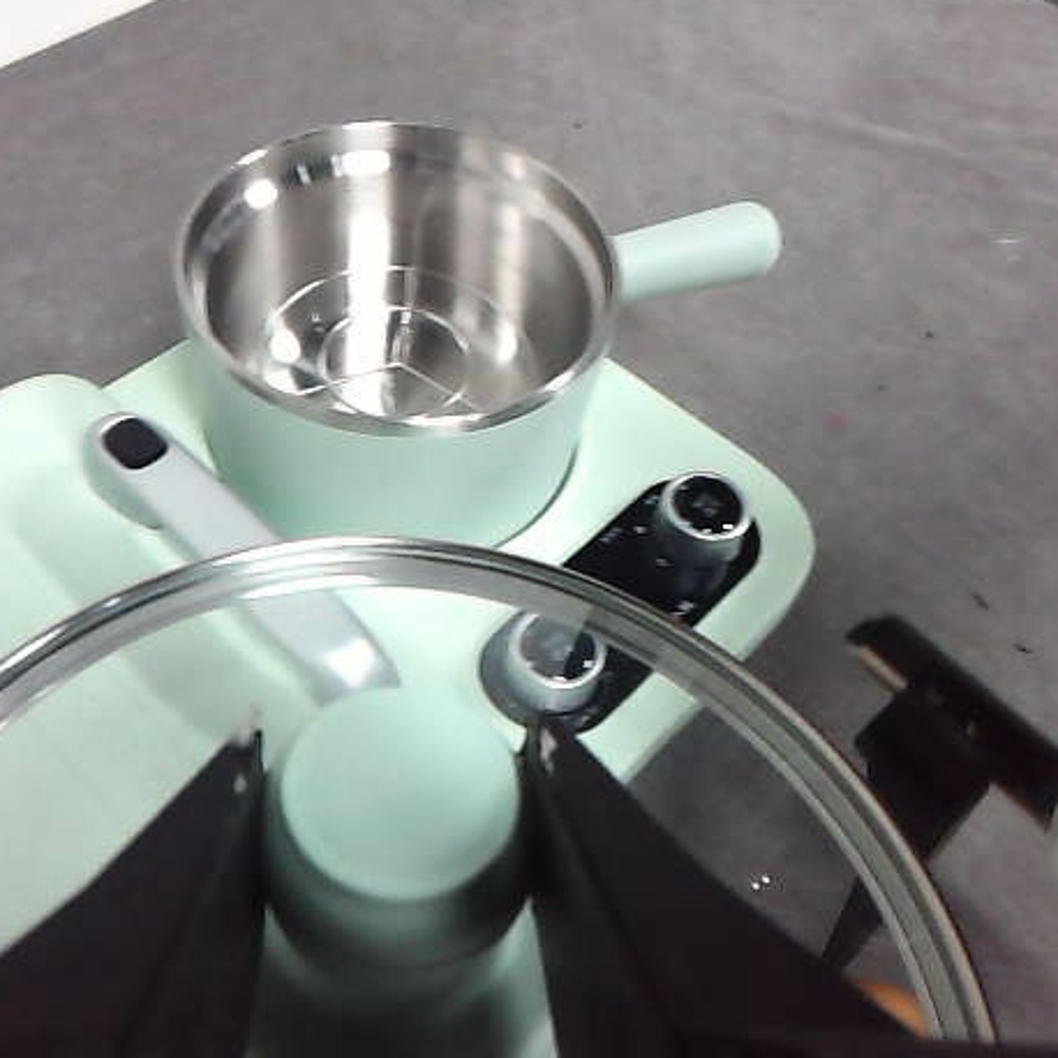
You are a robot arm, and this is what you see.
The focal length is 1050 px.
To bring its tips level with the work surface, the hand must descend 272 millimetres.
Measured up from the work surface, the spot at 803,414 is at 0 millimetres.
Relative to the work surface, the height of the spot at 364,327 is 84 millimetres.
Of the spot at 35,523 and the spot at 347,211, the spot at 35,523 is lower.
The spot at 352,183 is 130 millimetres above the work surface.
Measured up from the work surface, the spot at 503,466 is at 108 millimetres.
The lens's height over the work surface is 390 millimetres.
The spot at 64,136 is 0 millimetres above the work surface.
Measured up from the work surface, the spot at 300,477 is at 101 millimetres.
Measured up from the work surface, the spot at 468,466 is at 115 millimetres.
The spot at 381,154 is 138 millimetres above the work surface.
